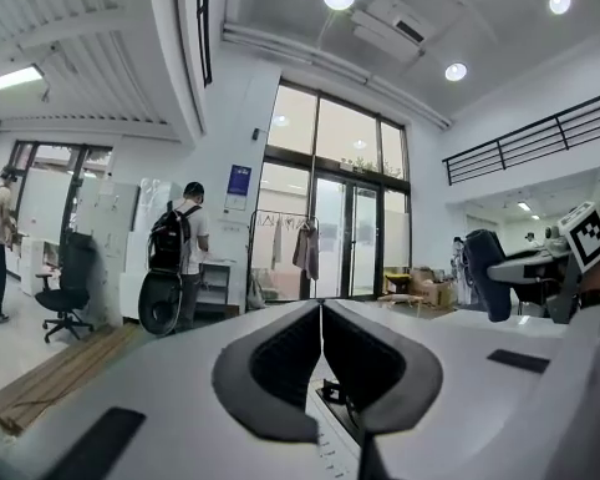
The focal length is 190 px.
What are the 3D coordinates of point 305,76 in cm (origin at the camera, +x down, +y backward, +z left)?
(-322.8, -291.4, -4.4)

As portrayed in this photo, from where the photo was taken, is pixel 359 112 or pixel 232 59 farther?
pixel 359 112

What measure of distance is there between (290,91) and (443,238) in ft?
15.797

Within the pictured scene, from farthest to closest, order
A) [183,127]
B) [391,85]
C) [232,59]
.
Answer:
[391,85]
[232,59]
[183,127]

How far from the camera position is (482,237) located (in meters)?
0.214

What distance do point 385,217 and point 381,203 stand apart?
0.987ft

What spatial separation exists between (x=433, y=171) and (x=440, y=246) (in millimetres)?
1872

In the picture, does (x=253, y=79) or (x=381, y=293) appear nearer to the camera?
(x=253, y=79)

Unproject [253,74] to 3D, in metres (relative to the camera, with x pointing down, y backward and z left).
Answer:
(-2.940, -2.596, 0.928)

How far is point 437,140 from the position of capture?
390.6cm

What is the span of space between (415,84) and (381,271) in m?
4.890

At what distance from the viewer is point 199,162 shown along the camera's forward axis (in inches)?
94.67

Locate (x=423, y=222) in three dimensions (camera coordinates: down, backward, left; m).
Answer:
(-0.315, -3.610, -2.704)

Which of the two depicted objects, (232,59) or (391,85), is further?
(391,85)

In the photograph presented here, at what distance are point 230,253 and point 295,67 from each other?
3.582 m

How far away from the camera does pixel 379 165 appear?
364.5cm

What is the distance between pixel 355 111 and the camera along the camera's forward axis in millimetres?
3536

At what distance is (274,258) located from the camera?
262.2cm

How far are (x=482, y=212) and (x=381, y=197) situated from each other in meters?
3.982

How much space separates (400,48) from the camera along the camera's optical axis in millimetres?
2231

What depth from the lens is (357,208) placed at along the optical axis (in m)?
3.498

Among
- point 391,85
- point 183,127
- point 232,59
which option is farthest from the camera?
point 391,85

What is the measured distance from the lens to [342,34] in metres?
2.458
